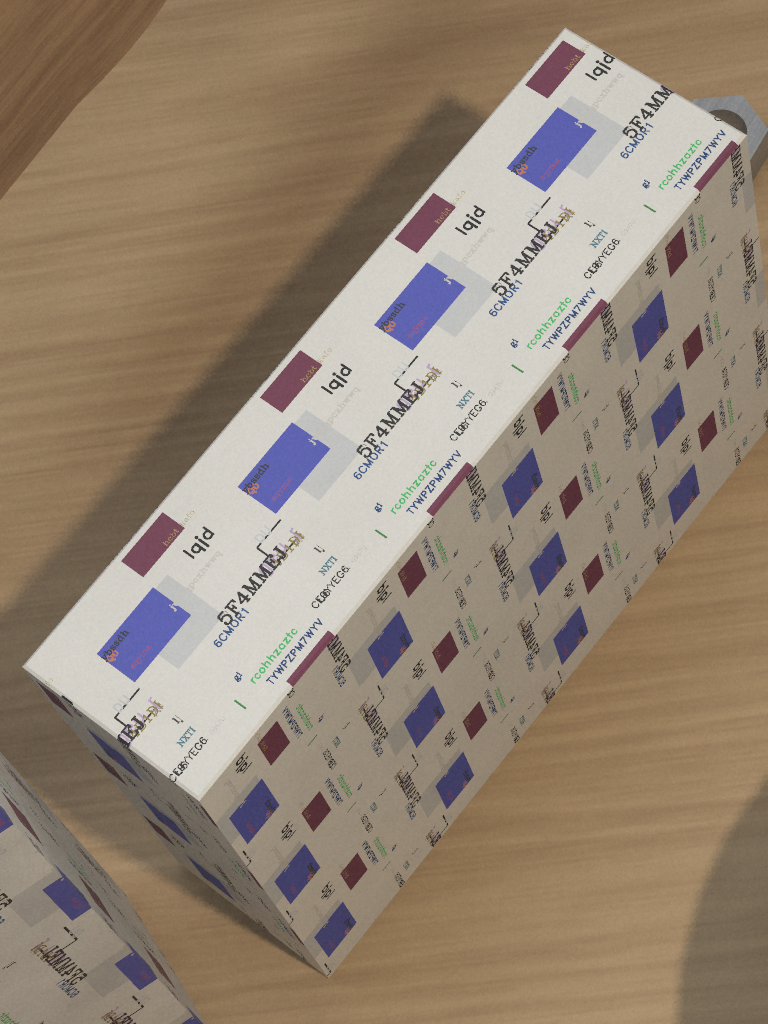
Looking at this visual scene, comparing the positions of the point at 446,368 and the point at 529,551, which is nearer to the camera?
the point at 446,368

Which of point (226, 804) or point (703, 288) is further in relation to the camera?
point (703, 288)

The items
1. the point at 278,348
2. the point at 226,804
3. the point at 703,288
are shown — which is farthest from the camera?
the point at 278,348

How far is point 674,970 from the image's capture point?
826mm

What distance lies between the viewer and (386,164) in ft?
3.10

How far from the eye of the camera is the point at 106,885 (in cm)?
81.0

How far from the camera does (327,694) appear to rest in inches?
28.49

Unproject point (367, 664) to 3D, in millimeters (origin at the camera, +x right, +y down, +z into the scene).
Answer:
(-4, 37, 734)

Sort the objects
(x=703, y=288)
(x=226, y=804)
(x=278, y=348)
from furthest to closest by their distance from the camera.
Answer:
(x=278, y=348), (x=703, y=288), (x=226, y=804)

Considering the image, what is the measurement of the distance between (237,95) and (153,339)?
90mm

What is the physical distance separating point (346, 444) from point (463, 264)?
5.5 cm

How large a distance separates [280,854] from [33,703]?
0.16m

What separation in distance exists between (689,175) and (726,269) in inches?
1.97

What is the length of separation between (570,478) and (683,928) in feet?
0.46

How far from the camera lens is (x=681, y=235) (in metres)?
0.74

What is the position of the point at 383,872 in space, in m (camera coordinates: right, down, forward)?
(0.000, 0.100, 0.829)

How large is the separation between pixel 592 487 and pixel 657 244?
8.4cm

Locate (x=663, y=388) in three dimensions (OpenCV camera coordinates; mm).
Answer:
(74, -33, 795)

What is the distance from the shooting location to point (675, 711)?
0.86 metres

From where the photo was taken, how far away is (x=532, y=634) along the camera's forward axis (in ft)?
2.69

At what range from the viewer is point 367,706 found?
2.458 ft

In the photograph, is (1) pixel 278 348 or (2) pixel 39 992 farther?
(1) pixel 278 348

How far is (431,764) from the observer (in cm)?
81.2
